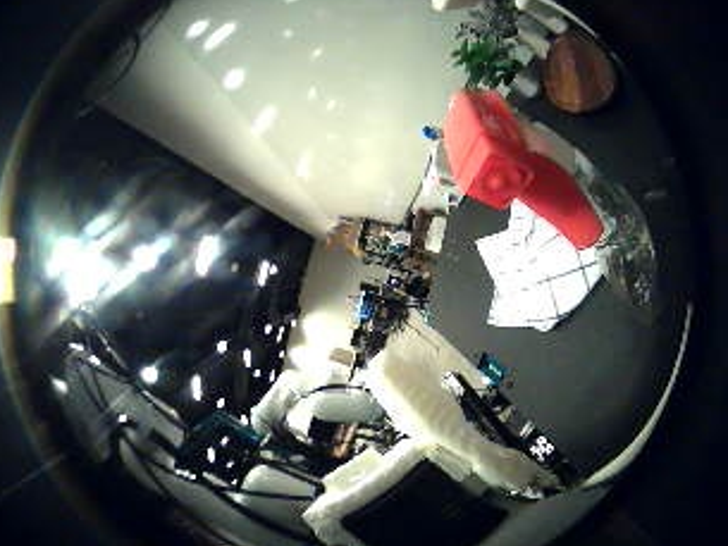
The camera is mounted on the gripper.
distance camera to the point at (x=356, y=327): 6258 millimetres
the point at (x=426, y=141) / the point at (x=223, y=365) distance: 5616 millimetres
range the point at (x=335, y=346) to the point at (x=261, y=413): 6307 millimetres
